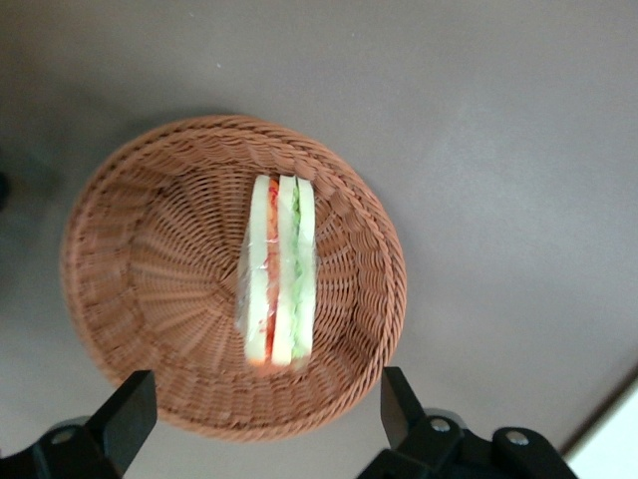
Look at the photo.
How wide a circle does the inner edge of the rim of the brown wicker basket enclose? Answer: 27.3 centimeters
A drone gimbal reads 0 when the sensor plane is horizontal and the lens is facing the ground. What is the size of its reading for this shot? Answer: 15 deg
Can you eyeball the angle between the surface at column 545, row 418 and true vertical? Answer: 90 deg
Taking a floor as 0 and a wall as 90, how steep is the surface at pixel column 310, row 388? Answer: 61 deg
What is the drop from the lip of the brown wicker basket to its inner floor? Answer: 4.3 centimeters
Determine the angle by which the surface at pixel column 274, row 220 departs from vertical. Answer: 44 deg
